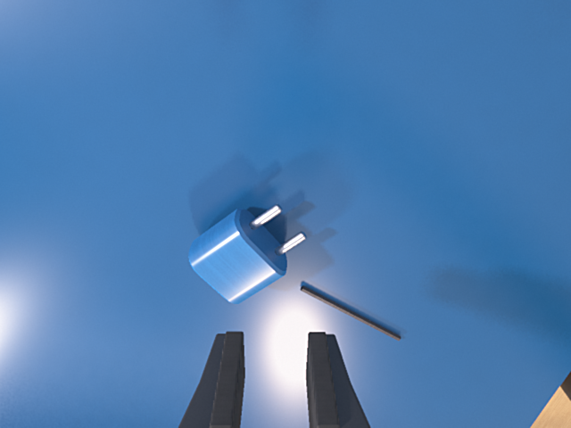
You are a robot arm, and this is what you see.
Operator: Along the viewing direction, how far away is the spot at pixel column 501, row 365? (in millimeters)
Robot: I'd say 245 mm.
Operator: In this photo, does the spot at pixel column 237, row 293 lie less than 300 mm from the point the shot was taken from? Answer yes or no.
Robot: yes
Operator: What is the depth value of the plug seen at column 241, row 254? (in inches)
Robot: That's 6.8 in.
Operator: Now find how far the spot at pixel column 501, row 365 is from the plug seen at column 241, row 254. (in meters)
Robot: Close to 0.193 m.
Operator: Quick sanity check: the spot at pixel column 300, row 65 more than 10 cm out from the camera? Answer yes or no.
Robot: yes
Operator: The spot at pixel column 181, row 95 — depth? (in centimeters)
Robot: 16.3 cm, roughly.
